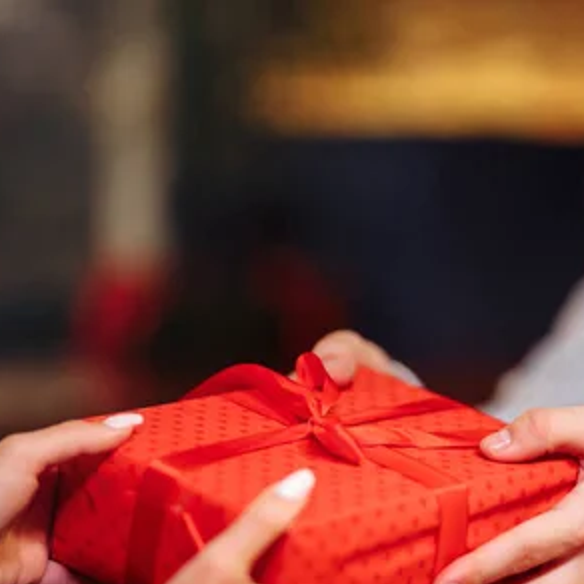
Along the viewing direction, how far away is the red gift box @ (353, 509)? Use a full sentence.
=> The camera is separated from the red gift box @ (353, 509) by 82 centimetres.
